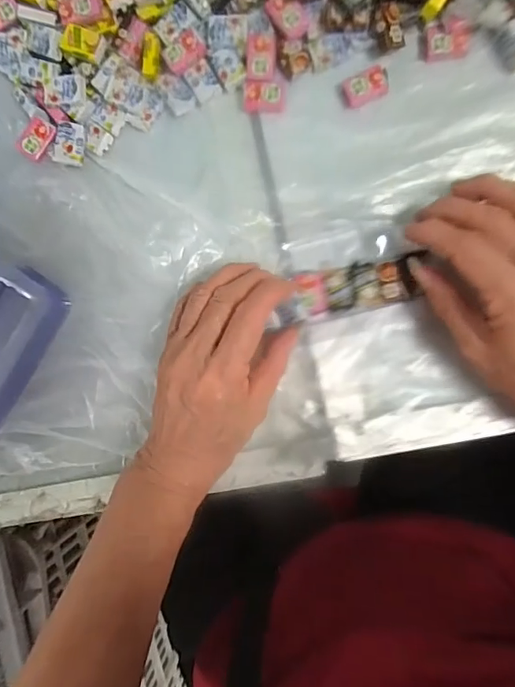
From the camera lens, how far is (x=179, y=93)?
0.32 metres

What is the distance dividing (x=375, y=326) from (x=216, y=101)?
183 millimetres

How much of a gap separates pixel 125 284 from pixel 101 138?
101 mm

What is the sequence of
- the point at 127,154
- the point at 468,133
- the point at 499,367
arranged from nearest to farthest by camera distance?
the point at 499,367 < the point at 468,133 < the point at 127,154

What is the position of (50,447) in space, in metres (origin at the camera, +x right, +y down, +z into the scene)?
(-0.144, 0.072, 0.344)

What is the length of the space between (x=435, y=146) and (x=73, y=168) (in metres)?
0.24

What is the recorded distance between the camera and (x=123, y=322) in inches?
13.21

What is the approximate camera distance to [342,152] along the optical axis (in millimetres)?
311

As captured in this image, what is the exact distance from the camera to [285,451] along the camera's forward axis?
0.33 meters

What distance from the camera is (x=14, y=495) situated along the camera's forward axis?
36.2 cm

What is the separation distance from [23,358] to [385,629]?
0.28 m

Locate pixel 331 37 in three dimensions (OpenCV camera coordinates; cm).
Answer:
(4.6, -19.1, 30.9)

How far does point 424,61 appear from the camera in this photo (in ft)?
1.02

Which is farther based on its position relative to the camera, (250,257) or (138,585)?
(250,257)

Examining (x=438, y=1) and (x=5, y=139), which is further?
(x=5, y=139)

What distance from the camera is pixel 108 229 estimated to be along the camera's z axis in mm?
332

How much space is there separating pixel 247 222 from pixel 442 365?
15.4 cm

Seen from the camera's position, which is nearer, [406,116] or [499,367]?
[499,367]

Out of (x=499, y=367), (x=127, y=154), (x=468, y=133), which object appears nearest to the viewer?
(x=499, y=367)

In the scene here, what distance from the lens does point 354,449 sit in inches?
12.47

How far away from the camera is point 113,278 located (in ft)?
1.09

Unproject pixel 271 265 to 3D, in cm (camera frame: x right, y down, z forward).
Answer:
(0.9, -5.1, 32.6)

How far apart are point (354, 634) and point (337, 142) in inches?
11.91
